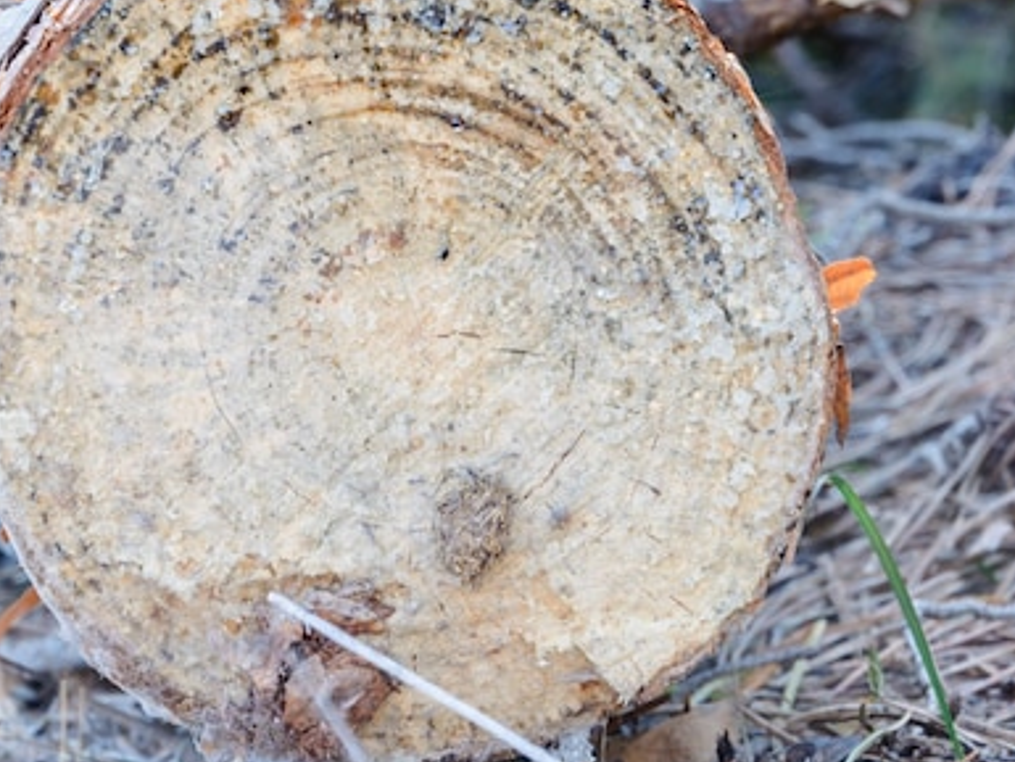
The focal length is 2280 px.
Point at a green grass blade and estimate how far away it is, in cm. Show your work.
Location: (902, 610)
Opposite edges: (839, 475), (966, 755)
Apparent size = √((966 − 839)² + (755 − 475)²) = 307 px
True size ≈ 8.3 cm
Depth = focal length × true size / apparent size = 2280 × 8.3 / 307 = 61.6 cm
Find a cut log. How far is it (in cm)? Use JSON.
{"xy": [375, 309], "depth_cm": 57.5}
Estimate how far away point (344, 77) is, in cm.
56.0
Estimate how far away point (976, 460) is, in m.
0.79
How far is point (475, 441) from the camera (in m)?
0.58
